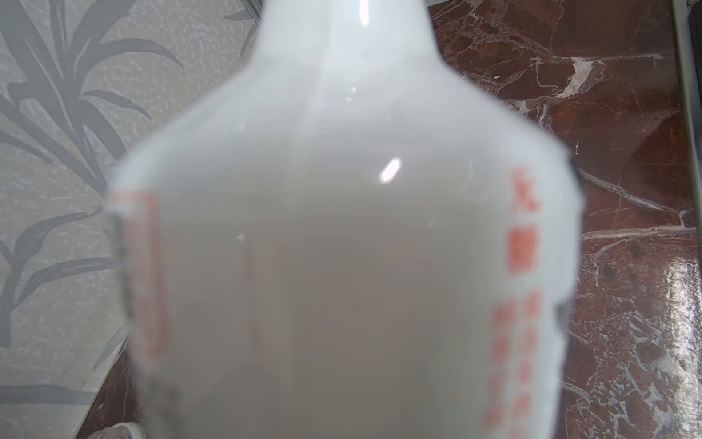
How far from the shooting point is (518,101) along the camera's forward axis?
381mm

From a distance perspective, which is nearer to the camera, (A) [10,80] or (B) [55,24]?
(A) [10,80]

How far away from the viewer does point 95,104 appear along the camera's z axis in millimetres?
505

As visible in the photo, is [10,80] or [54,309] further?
[54,309]

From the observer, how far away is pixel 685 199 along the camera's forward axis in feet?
0.85

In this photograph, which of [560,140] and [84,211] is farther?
[84,211]

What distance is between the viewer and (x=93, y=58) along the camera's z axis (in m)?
0.50

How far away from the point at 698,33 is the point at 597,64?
0.08 m

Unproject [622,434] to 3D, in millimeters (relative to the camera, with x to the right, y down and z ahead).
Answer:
(201, 149, 212)

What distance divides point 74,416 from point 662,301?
30.90 inches

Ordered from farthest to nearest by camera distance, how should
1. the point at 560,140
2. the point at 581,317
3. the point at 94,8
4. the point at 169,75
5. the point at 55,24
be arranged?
the point at 169,75, the point at 94,8, the point at 55,24, the point at 560,140, the point at 581,317

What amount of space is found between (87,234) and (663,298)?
736 millimetres

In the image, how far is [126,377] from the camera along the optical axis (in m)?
0.47

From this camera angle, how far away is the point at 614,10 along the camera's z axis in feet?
1.24

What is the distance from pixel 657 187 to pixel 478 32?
328 mm

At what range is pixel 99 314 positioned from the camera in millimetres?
516

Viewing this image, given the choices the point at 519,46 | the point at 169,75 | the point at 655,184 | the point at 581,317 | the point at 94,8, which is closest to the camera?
the point at 581,317

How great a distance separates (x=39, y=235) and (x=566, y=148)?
2.351 feet

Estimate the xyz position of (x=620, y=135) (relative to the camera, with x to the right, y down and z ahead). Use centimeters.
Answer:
(28.3, -8.3, 30.8)

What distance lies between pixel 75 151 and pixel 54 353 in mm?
295

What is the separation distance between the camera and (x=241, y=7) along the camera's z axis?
28.53 inches

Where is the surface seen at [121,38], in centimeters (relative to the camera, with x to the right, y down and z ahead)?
(-39.3, -29.0, 53.2)

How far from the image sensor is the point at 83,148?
493 mm
